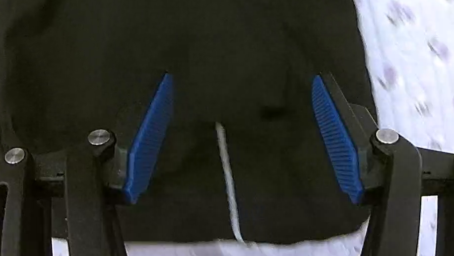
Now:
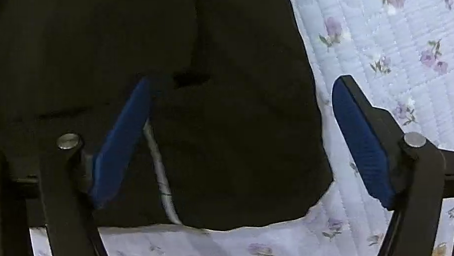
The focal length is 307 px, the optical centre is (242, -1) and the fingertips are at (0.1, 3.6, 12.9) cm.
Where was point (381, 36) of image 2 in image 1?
[427, 83]
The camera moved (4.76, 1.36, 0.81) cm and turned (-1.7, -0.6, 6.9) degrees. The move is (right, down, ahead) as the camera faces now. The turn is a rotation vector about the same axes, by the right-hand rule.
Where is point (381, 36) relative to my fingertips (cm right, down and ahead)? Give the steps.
Match in image 1: (427, 83)
Lens distortion: too large to triangulate
Estimated depth ≈ 15.6 cm
Right of the camera ≈ 7.7 cm
Down from the camera ≈ 2.0 cm
Offset = (right, down, depth) − fingertips = (7.7, 2.0, 15.6) − (0.1, 3.6, 12.9) = (7.6, -1.6, 2.7) cm
Between the fingers? no
